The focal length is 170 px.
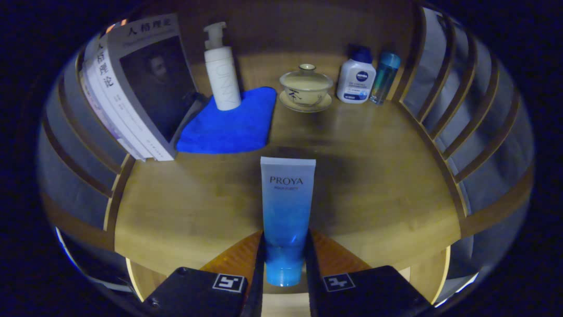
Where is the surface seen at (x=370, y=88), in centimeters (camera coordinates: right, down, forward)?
(15.6, -14.6, 24.5)

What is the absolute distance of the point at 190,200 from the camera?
0.169 m

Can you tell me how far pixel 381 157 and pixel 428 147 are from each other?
0.397 feet

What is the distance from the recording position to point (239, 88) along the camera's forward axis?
0.917ft

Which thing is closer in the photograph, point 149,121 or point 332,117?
point 149,121

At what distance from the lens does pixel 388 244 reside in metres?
0.125

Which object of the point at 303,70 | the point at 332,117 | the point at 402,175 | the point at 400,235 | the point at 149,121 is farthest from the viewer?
the point at 332,117

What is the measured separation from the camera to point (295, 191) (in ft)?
0.346

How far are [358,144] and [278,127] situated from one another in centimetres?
11.7

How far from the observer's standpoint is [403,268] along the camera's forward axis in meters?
0.100

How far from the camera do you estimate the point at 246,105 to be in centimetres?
25.7

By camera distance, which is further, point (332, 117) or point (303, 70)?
point (332, 117)

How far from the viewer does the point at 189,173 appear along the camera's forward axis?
193 millimetres

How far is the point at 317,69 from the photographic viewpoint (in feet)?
0.808

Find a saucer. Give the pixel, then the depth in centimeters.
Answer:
(302, 109), 24.6 centimeters

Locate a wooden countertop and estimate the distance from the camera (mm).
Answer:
[377,184], 173 mm

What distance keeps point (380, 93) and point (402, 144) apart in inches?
5.36

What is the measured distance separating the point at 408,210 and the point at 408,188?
0.035 meters

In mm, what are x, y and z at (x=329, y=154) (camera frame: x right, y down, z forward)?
(60, -6, 205)
